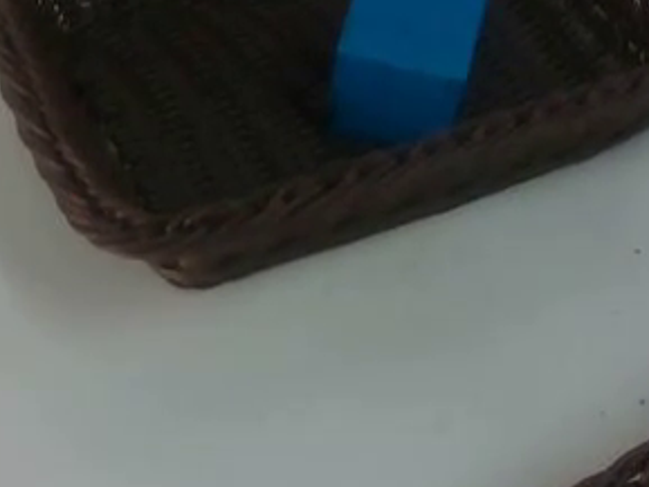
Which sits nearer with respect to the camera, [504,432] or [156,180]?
[504,432]

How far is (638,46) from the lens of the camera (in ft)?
1.94

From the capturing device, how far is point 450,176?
0.51 meters

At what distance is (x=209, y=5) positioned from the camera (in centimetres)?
59.8

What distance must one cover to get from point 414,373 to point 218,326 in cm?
7.6

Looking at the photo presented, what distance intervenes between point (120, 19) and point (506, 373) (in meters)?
0.22

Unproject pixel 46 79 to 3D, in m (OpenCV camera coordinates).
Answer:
(-0.100, -0.059, 0.499)

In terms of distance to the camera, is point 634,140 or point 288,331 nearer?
point 288,331

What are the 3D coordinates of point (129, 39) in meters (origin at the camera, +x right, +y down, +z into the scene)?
(-0.082, -0.085, 0.583)

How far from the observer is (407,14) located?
0.52 meters

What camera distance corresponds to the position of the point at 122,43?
1.909 ft

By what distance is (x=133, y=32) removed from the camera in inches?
23.06

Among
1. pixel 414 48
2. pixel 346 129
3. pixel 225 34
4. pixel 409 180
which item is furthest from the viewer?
pixel 225 34

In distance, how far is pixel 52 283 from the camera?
0.53 metres

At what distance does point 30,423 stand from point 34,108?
11.2cm

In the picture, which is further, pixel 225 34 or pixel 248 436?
pixel 225 34

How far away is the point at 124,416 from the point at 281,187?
10.3 cm

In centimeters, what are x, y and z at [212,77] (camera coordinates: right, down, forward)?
(-4.6, -6.9, 57.3)

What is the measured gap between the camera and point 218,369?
507mm

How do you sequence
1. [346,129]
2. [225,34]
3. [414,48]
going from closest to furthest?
1. [414,48]
2. [346,129]
3. [225,34]

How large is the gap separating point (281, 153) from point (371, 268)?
2.31 inches

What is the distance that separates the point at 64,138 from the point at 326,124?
0.12m

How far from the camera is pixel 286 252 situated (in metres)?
0.52
